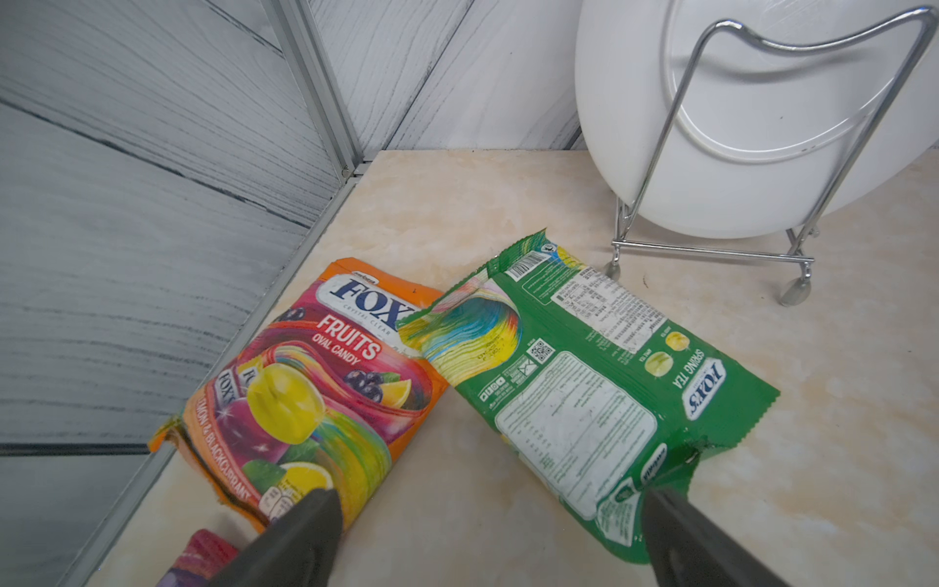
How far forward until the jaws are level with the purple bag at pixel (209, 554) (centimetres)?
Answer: Approx. 2.5 centimetres.
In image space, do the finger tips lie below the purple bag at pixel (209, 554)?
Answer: No.
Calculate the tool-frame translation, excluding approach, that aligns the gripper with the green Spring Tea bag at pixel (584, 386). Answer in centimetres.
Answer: Move 5.5 centimetres to the right and 2.4 centimetres down.
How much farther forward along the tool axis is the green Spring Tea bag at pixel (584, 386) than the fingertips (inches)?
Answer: 3.0 inches from the fingertips.
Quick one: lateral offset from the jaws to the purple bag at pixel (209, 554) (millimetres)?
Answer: Estimate: 125 millimetres to the left.
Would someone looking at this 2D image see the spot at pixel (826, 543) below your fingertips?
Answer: Yes.
